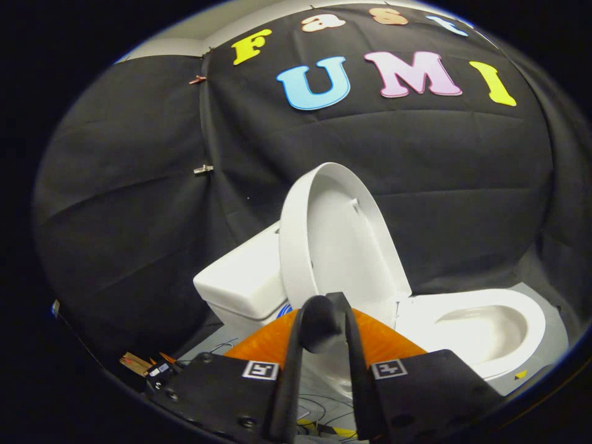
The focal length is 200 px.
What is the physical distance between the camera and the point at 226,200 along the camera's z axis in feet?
3.36

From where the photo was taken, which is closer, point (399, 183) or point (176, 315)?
point (399, 183)

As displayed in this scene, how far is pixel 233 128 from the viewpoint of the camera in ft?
2.87

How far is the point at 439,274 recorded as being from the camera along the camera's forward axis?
71.9 centimetres

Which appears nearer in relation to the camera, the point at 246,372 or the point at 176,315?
the point at 246,372

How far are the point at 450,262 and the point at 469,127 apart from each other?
2.189 feet

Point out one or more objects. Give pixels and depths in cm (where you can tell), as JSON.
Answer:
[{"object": "open seat", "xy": [486, 330]}, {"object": "tank", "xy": [245, 283], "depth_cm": 16.4}, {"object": "black cloth wall", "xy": [130, 203]}, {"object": "toilet lid", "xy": [338, 237]}]

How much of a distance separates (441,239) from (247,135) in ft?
3.30

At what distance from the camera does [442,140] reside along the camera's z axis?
535 millimetres

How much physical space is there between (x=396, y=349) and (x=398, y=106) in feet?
2.67

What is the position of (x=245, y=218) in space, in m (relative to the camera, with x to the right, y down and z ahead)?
(-0.265, -0.022, 1.029)

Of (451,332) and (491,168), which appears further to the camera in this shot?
(491,168)

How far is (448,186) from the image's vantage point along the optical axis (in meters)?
0.58

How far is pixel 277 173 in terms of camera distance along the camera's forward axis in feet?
2.83

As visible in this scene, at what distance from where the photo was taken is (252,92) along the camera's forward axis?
0.77 meters

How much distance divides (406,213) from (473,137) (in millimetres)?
464

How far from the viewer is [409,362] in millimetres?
53

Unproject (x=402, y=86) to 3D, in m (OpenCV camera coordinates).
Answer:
(0.369, -0.606, 0.519)
